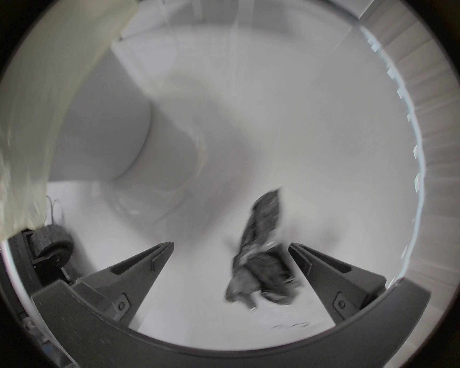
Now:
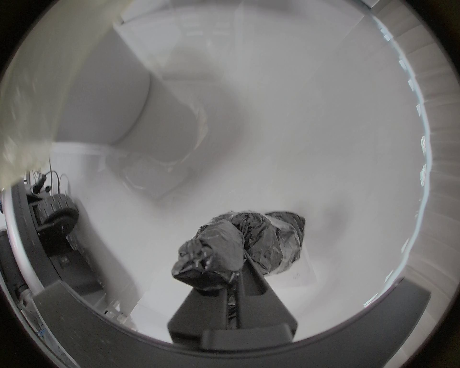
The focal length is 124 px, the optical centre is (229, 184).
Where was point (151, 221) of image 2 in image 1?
hidden
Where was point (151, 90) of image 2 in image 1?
[149, 122]
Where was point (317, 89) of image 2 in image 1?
[323, 121]
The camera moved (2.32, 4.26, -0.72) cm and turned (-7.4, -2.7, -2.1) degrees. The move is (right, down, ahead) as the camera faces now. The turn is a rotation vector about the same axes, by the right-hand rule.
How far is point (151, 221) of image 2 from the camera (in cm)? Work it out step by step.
Same point in image 1: hidden, so can't triangulate
Estimated depth ~ 19.8 cm
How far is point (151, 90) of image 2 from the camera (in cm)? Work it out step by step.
Same point in image 1: (149, 122)
Lens distortion: too large to triangulate
Estimated depth ~ 16.8 cm
